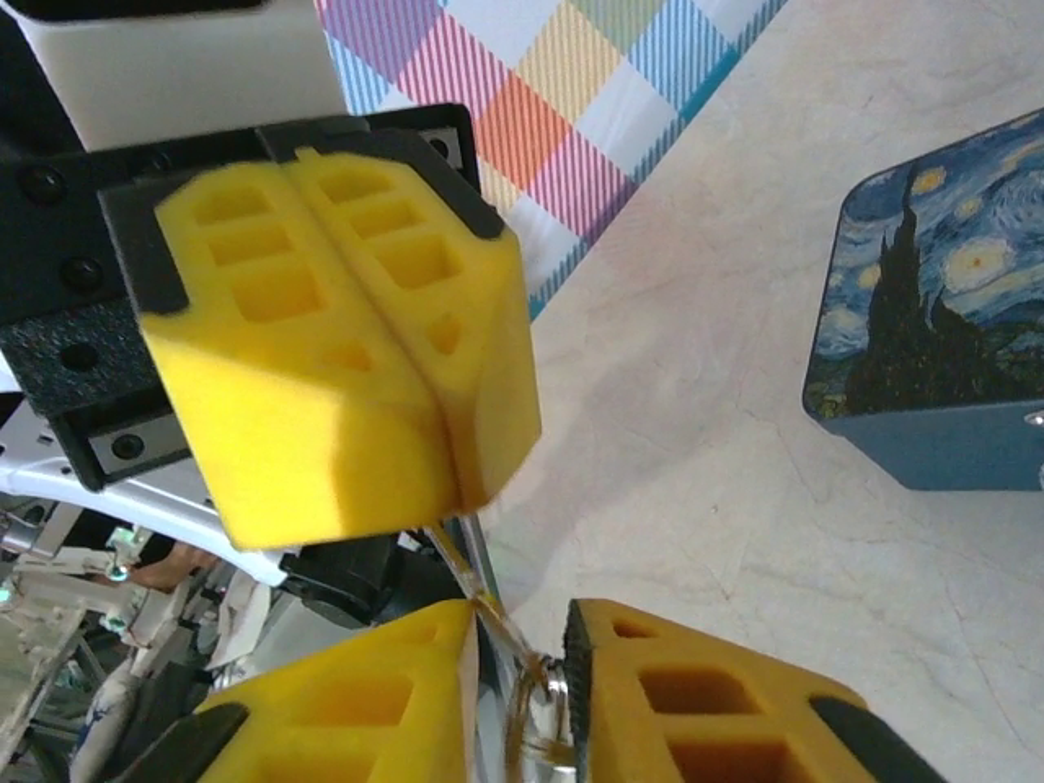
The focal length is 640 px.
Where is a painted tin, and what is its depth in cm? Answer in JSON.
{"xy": [946, 327], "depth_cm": 22.8}
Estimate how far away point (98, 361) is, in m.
0.118
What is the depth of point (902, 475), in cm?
27.4
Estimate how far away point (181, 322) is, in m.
0.073
